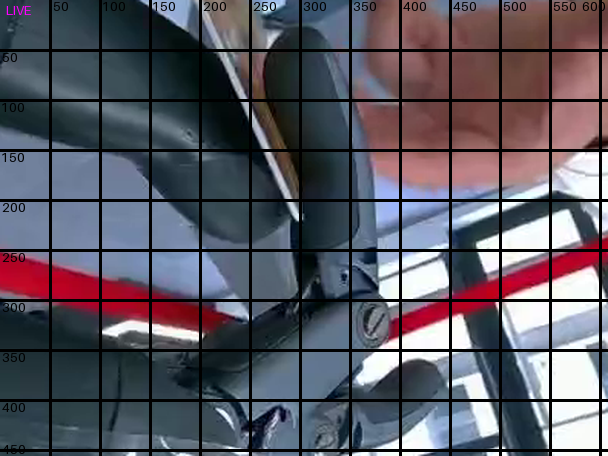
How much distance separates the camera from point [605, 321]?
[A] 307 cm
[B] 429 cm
A
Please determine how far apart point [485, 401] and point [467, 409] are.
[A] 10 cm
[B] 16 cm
A
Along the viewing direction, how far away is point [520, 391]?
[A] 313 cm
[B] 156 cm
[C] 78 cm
A
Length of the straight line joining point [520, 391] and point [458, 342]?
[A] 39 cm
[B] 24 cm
A
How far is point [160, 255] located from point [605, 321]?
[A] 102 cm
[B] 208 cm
B
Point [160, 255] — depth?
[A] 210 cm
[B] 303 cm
B
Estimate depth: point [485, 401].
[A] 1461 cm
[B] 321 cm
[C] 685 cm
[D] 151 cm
B
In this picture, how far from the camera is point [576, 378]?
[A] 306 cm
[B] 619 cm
A
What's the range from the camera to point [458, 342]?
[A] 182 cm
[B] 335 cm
B
